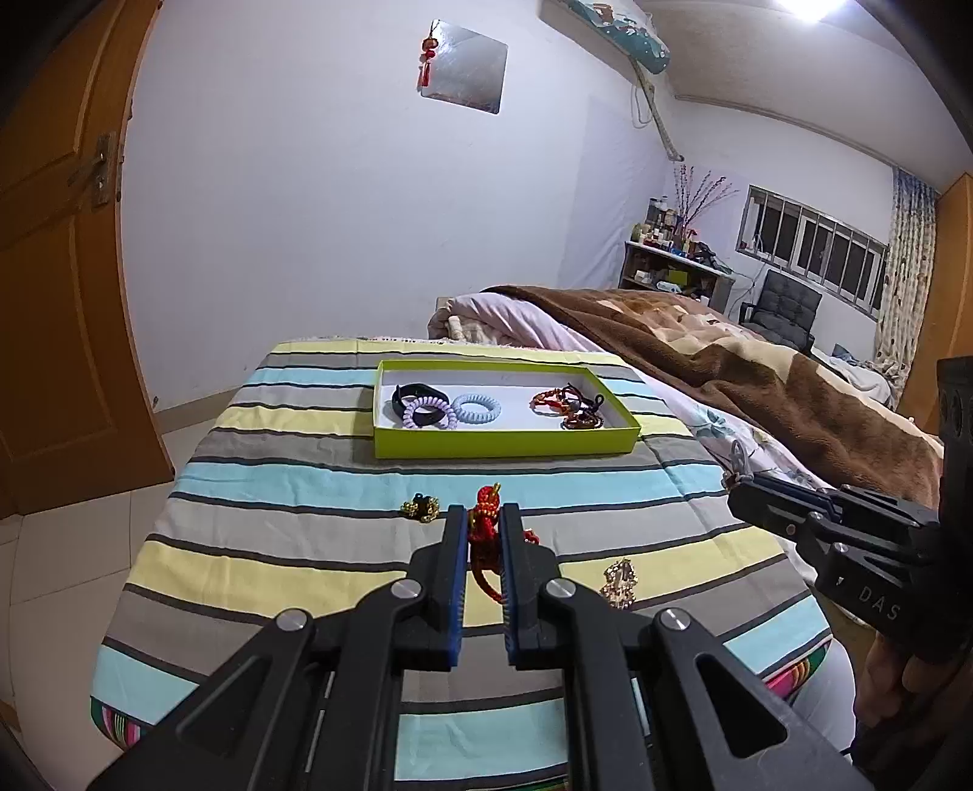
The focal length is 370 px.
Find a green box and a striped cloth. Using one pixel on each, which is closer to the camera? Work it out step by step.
Green box: pixel (488, 440), depth ~ 34.6 cm
Striped cloth: pixel (281, 512), depth ~ 26.3 cm
Comparison: 26.3 < 34.6
Closer to the camera: striped cloth
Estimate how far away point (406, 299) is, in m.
1.492
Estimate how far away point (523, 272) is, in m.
1.827
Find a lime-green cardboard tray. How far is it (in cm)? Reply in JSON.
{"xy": [393, 440], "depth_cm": 32.8}
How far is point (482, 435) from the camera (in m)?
0.341
